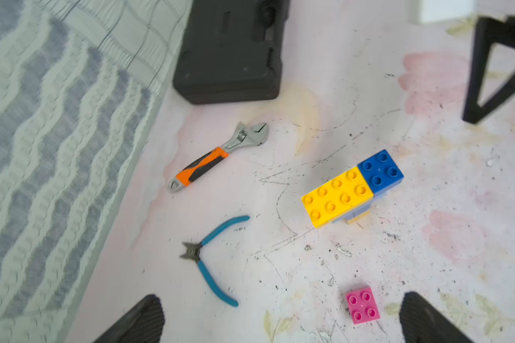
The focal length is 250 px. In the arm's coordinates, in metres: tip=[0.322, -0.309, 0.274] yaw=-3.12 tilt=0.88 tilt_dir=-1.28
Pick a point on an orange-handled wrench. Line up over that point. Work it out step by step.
Orange-handled wrench: pixel (248, 137)
Where the gripper would land: (343, 280)
Gap right in the image ≈ -0.135 m
Gap up in the image ≈ 0.207 m
Image right, in the arm's axes = (cos(yaw), sin(yaw)) = (cos(-3.12), sin(-3.12)) = (-1.000, -0.022)
Image up, in the arm's axes = (-sin(yaw), cos(yaw)) = (0.022, -1.000)
Move = gap right × image right + gap up × image up = -0.135 × (-1.000, -0.022) + 0.207 × (0.022, -1.000) = (0.140, -0.204) m
Goal = tip + move = (0.322, -0.309) + (0.140, -0.204) = (0.462, -0.513) m
Distance to move = √(0.140² + (-0.204)²) = 0.247 m
Lined up to begin with (within 0.02 m)? 0.247 ≥ 0.02, so no
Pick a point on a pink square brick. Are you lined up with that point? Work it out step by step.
Pink square brick: pixel (361, 300)
Where the gripper would land: (343, 280)
Gap right in the image ≈ 0.021 m
Gap up in the image ≈ -0.020 m
Image right, in the arm's axes = (cos(yaw), sin(yaw)) = (cos(-3.12), sin(-3.12)) = (-1.000, -0.022)
Image up, in the arm's axes = (-sin(yaw), cos(yaw)) = (0.022, -1.000)
Move = gap right × image right + gap up × image up = 0.021 × (-1.000, -0.022) + (-0.020) × (0.022, -1.000) = (-0.021, 0.020) m
Goal = tip + move = (0.322, -0.309) + (-0.021, 0.020) = (0.301, -0.289) m
Distance to move = √((-0.021)² + 0.020²) = 0.029 m
Lined up (within 0.02 m)? 0.029 ≥ 0.02, so no
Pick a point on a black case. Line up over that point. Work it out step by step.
Black case: pixel (228, 68)
Where the gripper would land: (343, 280)
Gap right in the image ≈ -0.148 m
Gap up in the image ≈ 0.300 m
Image right, in the arm's axes = (cos(yaw), sin(yaw)) = (cos(-3.12), sin(-3.12)) = (-1.000, -0.022)
Image up, in the arm's axes = (-sin(yaw), cos(yaw)) = (0.022, -1.000)
Move = gap right × image right + gap up × image up = -0.148 × (-1.000, -0.022) + 0.300 × (0.022, -1.000) = (0.155, -0.297) m
Goal = tip + move = (0.322, -0.309) + (0.155, -0.297) = (0.477, -0.606) m
Distance to move = √(0.155² + (-0.297)²) = 0.335 m
Lined up to begin with (within 0.02 m)? 0.335 ≥ 0.02, so no
